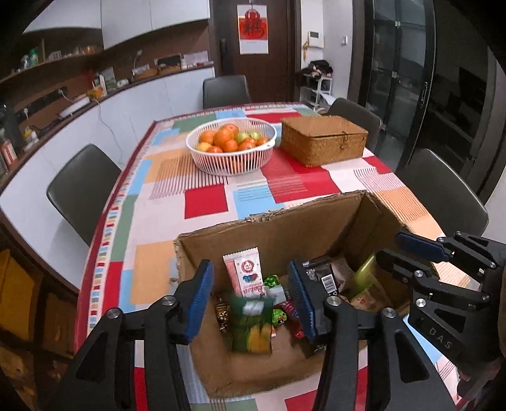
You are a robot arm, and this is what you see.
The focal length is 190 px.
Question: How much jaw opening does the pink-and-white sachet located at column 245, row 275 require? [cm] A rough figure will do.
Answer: Probably around 4cm.

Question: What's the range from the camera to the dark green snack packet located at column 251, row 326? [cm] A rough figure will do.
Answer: The depth is 20cm.

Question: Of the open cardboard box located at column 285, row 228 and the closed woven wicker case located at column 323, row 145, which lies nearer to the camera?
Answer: The open cardboard box sits closer.

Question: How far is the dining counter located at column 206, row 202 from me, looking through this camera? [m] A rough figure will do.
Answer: Roughly 0.42m from the viewpoint.

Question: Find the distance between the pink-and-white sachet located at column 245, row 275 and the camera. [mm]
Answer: The pink-and-white sachet located at column 245, row 275 sits about 209mm away.

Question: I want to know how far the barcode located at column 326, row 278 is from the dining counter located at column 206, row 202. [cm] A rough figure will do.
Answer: I get 30cm.

